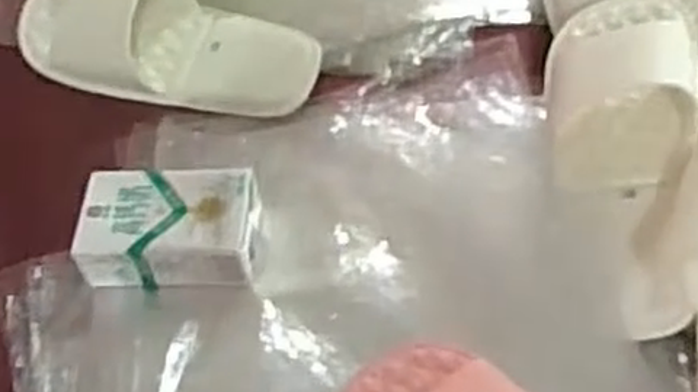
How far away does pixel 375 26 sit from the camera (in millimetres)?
765

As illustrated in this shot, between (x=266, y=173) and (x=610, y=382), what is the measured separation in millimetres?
252

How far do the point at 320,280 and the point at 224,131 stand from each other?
5.34 inches

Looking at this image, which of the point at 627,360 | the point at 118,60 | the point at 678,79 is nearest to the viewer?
the point at 627,360

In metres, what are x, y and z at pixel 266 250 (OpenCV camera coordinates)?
(-0.052, 0.034, 0.662)

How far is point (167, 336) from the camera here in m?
0.642

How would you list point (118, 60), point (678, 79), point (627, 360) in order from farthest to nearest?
point (118, 60)
point (678, 79)
point (627, 360)

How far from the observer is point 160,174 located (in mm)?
656

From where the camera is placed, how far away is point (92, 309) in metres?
0.653

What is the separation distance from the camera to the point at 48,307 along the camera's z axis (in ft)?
2.124

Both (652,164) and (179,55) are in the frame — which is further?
(179,55)

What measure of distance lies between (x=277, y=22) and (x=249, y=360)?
27.0 cm

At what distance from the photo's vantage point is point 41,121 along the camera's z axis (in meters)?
0.741

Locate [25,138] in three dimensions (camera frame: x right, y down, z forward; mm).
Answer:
(-230, -41, 735)

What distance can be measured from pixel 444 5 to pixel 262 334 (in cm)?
30.2

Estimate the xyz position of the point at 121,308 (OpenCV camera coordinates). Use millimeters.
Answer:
(-142, 70, 656)

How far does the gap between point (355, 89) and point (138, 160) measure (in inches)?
6.39

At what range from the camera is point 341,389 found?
603 millimetres

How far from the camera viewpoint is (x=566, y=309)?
24.34 inches

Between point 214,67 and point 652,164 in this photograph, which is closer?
point 652,164

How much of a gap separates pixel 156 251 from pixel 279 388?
0.114 metres

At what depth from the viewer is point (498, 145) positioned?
0.679m

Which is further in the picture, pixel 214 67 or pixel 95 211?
pixel 214 67
